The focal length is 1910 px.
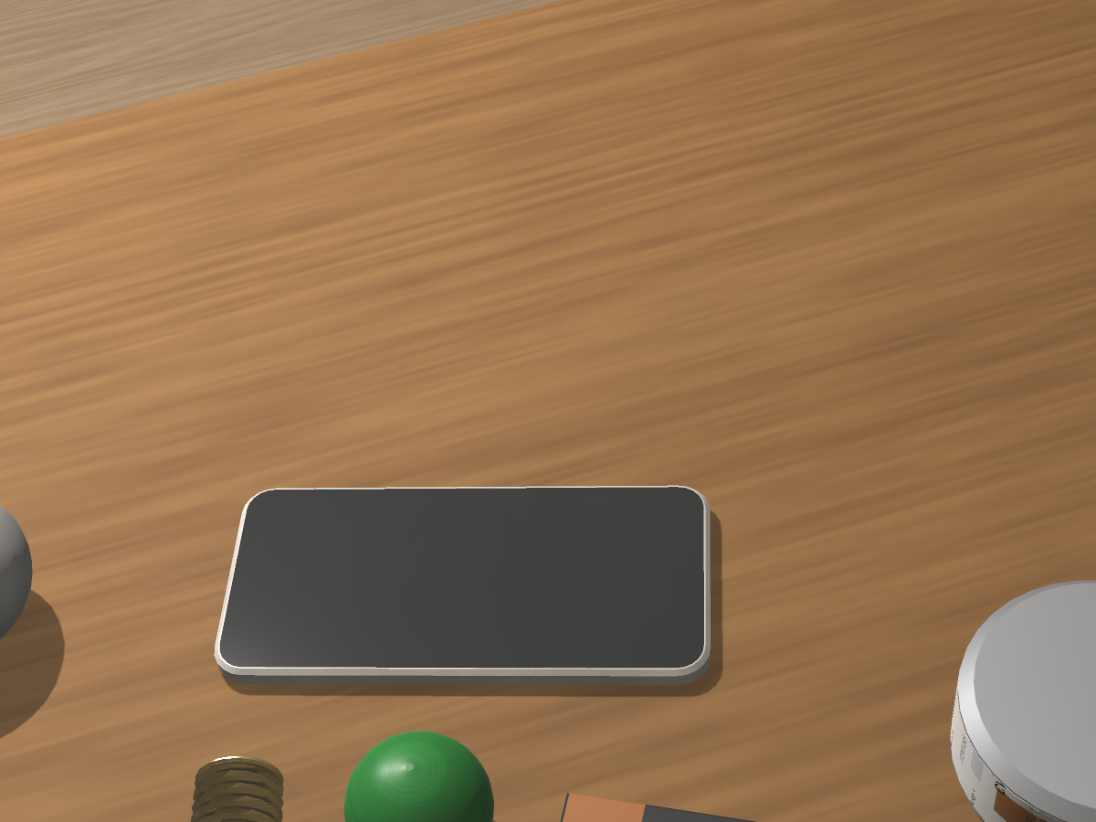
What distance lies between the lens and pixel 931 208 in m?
0.728

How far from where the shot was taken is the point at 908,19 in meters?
0.806

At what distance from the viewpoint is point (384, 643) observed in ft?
1.973

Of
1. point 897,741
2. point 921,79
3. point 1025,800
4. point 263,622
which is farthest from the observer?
point 921,79

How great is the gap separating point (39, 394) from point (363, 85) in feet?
0.658

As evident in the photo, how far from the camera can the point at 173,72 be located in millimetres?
1865

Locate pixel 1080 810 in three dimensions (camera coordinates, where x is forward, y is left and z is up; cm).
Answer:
(51.6, -14.4, -10.8)

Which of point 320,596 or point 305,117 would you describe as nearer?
point 320,596

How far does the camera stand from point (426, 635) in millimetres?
602

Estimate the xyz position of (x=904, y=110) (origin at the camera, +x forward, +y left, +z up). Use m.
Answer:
(0.767, -0.143, 0.121)

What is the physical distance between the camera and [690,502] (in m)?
0.630

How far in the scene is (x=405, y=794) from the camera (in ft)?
1.727

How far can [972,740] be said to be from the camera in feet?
1.758

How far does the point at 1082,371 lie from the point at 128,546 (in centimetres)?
33.5

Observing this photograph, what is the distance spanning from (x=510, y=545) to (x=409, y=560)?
3.3cm

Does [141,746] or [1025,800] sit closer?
[1025,800]

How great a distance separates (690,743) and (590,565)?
0.070 m
